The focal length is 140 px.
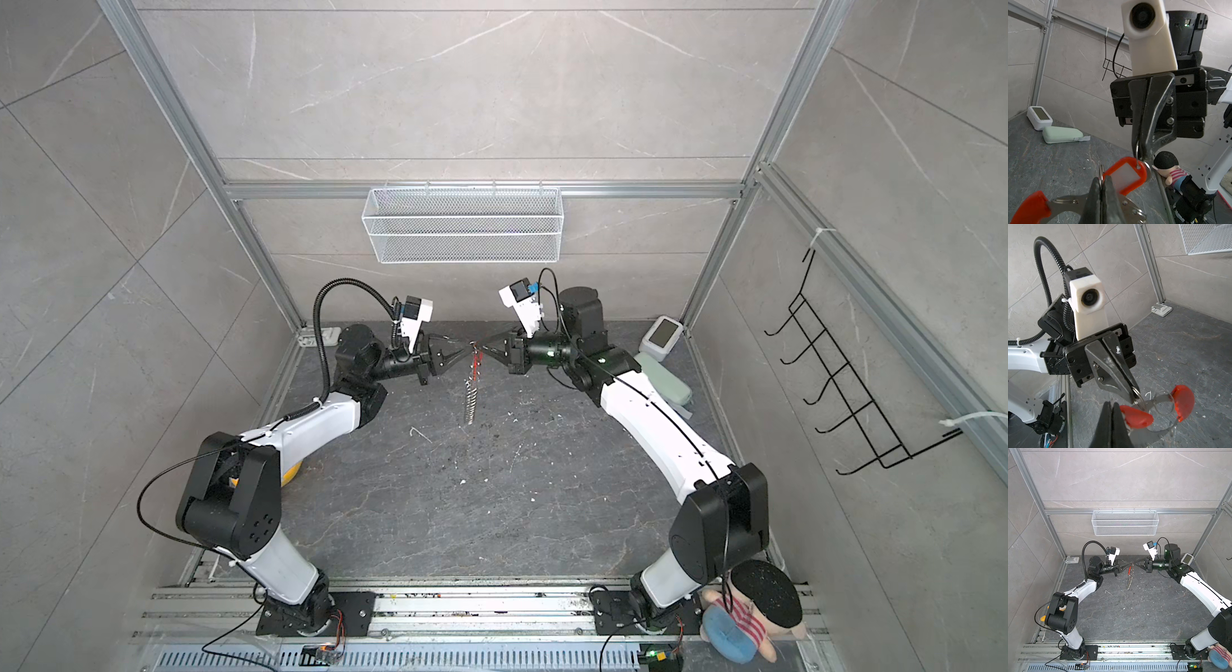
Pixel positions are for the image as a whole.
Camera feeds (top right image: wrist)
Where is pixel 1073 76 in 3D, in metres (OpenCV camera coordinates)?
(-0.247, -0.176, 0.693)

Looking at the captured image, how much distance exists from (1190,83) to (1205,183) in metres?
0.421

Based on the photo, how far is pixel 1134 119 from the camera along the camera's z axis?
11.5cm

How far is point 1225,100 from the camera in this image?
0.309 meters

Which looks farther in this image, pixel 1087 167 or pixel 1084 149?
pixel 1084 149

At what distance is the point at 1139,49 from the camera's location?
15.1 centimetres

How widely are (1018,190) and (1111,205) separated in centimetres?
42.2

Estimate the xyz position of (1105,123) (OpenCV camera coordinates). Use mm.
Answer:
(-88, 58, 773)

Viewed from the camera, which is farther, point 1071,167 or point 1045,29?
point 1045,29

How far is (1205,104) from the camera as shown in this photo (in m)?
0.150

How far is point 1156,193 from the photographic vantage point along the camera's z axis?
0.582 meters

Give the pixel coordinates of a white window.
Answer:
(1125, 176)

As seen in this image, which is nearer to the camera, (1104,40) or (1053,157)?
(1053,157)

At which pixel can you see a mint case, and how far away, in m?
(1061,134), 0.568 m

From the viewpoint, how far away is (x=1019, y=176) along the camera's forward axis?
38.1 cm

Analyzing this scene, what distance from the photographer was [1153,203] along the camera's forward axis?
531 mm

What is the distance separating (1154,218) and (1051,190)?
0.342 m

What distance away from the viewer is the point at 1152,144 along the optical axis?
10.9cm

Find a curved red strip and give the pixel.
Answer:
(1028,214)

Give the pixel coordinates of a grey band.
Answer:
(1067, 204)

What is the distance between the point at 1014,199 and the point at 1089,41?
624 millimetres
